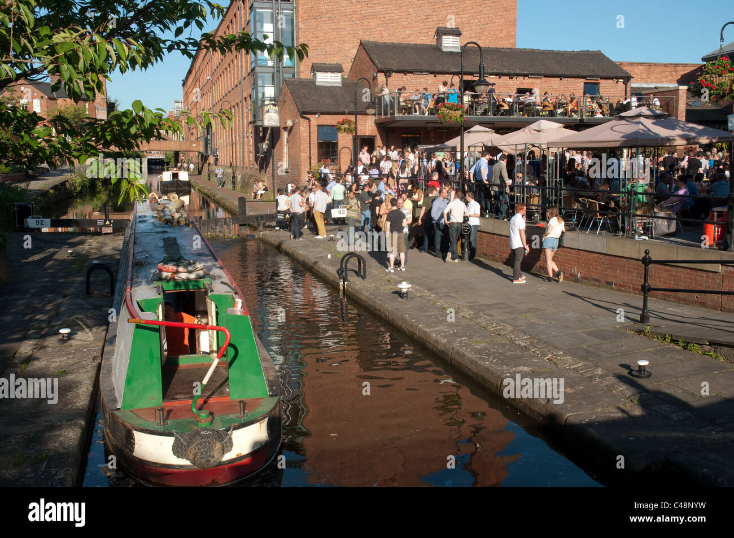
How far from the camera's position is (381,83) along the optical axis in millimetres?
33594

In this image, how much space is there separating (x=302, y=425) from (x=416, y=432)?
145 centimetres

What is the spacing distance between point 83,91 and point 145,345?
2699mm

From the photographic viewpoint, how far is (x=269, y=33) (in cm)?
3841

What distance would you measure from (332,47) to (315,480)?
119 feet

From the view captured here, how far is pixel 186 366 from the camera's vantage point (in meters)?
8.40

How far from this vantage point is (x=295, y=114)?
3491 centimetres

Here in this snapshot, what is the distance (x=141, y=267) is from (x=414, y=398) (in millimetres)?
4649

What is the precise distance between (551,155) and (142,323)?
20.7 meters

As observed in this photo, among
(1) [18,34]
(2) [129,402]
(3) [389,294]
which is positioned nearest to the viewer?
(1) [18,34]

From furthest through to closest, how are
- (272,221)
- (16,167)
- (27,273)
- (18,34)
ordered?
(16,167) → (272,221) → (27,273) → (18,34)

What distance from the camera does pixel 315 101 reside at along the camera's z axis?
34438 millimetres

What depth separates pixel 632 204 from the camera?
13.5 m

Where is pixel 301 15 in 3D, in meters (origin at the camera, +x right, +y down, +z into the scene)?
(-3.94, -15.19, 39.06)

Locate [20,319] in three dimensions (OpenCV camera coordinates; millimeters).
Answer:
(-6398, 928, 12039)

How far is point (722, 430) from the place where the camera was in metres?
6.76

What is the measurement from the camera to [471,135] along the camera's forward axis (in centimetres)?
2245

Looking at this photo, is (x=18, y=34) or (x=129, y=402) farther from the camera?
(x=129, y=402)

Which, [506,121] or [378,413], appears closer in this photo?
[378,413]

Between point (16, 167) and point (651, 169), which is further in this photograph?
point (16, 167)

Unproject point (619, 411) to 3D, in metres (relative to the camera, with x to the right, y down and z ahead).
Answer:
(2.86, 1.61, 7.38)

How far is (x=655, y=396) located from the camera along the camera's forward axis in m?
7.66

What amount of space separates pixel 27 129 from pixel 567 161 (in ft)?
60.4
